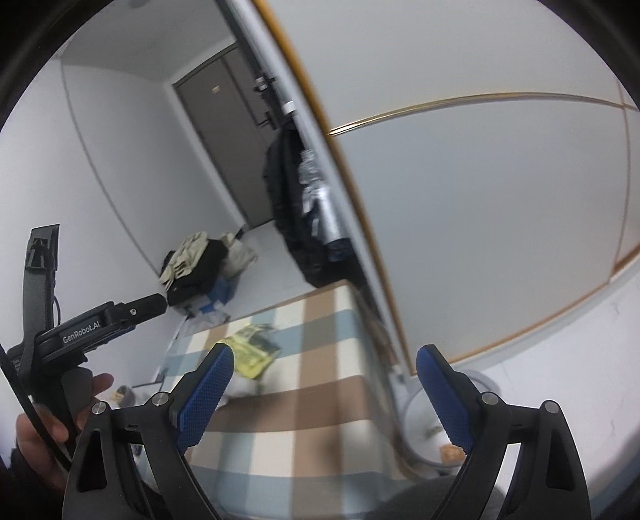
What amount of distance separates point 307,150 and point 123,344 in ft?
4.18

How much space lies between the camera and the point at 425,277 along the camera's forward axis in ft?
1.27

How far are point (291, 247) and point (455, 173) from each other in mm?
397

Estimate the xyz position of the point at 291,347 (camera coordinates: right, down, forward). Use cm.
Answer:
(-5.7, 11.2, 38.2)

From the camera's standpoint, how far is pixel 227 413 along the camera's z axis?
32.0cm

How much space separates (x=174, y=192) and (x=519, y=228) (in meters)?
2.17

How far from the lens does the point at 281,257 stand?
173.1 centimetres

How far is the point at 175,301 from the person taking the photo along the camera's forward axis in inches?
49.85

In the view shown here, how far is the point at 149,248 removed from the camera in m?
1.29

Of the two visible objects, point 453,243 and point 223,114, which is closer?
point 453,243

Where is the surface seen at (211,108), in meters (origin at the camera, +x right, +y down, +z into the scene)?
(-1.163, -1.713, 1.870)

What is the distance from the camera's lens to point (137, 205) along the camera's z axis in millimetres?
1239

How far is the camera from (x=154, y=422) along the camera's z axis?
0.05 metres

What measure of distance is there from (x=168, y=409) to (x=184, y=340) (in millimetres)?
570

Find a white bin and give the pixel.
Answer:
(430,419)

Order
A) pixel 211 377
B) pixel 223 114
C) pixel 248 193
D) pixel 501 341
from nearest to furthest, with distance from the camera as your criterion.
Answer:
1. pixel 211 377
2. pixel 501 341
3. pixel 223 114
4. pixel 248 193

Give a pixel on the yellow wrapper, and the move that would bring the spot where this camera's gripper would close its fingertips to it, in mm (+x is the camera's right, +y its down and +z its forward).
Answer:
[249, 348], offset (-126, 80, 250)

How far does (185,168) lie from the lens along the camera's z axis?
186.5 cm

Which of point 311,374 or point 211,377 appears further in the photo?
point 311,374
